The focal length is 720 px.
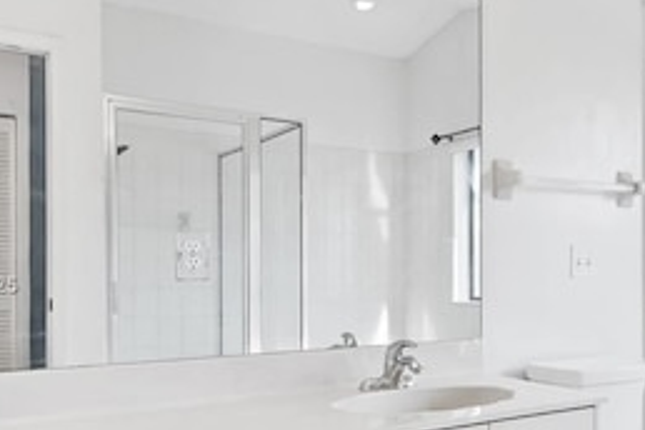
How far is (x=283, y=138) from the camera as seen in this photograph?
2028 millimetres

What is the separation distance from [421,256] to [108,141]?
86cm

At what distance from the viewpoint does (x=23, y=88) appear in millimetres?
1799

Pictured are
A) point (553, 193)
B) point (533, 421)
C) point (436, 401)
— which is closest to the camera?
point (533, 421)

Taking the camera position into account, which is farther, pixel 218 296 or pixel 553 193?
pixel 553 193

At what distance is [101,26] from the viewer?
187cm

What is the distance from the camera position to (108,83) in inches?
73.4

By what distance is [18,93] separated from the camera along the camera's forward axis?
1.79 meters

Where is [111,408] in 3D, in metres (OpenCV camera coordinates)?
(-0.46, 0.44, 1.76)

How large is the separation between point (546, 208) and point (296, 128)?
0.86 meters

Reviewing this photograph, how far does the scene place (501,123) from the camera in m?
2.26

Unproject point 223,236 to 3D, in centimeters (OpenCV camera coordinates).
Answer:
(-23, 6, 194)

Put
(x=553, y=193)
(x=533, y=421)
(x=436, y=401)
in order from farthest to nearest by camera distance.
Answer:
(x=553, y=193), (x=436, y=401), (x=533, y=421)

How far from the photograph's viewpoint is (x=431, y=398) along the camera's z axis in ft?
6.33

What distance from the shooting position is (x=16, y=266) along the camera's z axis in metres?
1.74

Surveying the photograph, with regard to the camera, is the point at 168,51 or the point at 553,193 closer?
the point at 168,51

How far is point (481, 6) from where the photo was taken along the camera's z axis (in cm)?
226

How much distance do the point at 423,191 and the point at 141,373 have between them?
91 centimetres

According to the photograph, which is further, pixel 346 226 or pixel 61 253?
pixel 346 226

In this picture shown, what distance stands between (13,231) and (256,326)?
22.1 inches

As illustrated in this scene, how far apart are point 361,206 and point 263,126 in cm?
34

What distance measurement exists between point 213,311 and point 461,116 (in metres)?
0.93

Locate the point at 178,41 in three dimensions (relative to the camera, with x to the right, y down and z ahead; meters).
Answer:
(-0.32, -0.41, 1.94)
